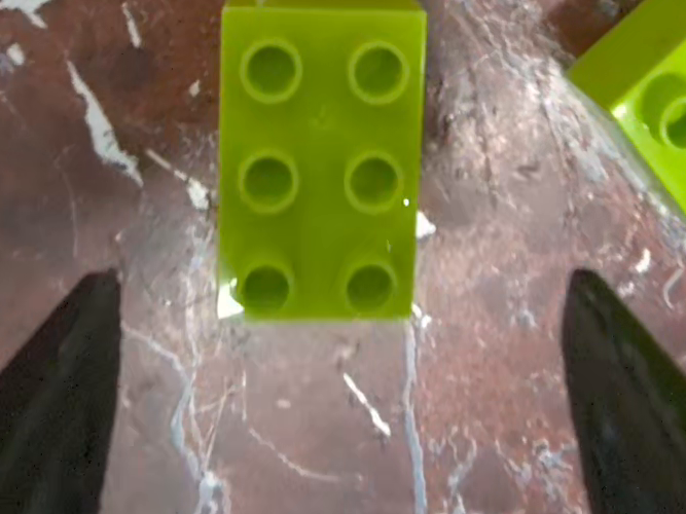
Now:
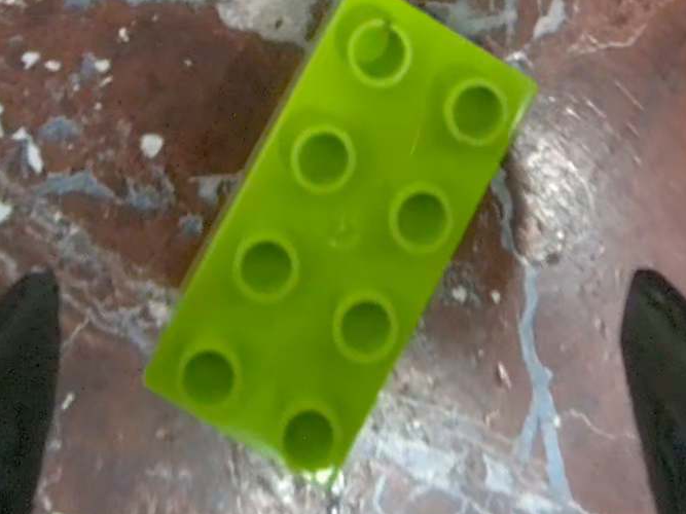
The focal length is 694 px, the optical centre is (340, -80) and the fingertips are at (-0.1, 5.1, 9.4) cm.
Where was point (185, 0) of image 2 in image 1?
out of view
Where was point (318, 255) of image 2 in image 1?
out of view
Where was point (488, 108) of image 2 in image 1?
out of view
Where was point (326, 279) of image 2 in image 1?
out of view
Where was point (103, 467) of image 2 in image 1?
[467, 179]
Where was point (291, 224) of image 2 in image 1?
out of view
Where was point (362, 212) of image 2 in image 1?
out of view
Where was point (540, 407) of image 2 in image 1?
out of view
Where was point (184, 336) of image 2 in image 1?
[680, 84]
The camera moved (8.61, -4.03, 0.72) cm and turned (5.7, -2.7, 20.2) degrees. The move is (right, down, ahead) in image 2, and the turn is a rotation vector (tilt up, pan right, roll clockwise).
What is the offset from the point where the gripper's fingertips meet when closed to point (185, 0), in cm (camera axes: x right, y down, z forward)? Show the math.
In image 1: out of view, so can't triangulate
Depth by eye ≈ 12.0 cm
Right of the camera = (x − centre x) × depth ÷ focal length = (185 − 340) × 12.0 ÷ 694 = -2.7 cm
Down from the camera = (y − centre y) × depth ÷ focal length = (0 − (-80)) × 12.0 ÷ 694 = 1.4 cm
Offset = (right, down, depth) − fingertips = (-2.7, 1.4, 12.0) − (-0.1, 5.1, 9.4) = (-2.6, -3.7, 2.6) cm
Would the fingertips close on that exact spot? no
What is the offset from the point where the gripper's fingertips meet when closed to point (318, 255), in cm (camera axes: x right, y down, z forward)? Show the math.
In image 1: out of view, so can't triangulate
Depth by eye ≈ 10.0 cm
Right of the camera ≈ -0.3 cm
Down from the camera ≈ 4.5 cm
Offset = (right, down, depth) − fingertips = (-0.3, 4.5, 10.0) − (-0.1, 5.1, 9.4) = (-0.2, -0.6, 0.6) cm
Would the fingertips close on that exact spot? maybe
